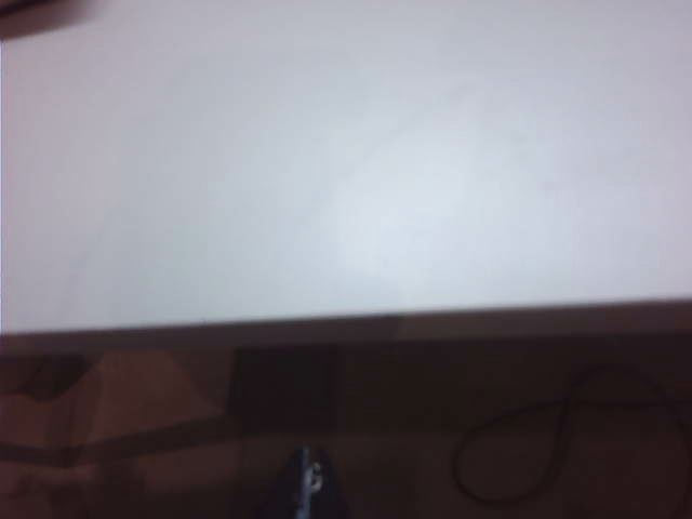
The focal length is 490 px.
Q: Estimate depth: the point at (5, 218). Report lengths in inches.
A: 8.3 in.
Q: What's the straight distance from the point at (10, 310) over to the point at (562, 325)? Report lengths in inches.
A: 7.7 in.
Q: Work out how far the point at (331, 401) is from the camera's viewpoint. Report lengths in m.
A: 0.915 m.
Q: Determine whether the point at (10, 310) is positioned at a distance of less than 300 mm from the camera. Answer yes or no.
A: Yes.
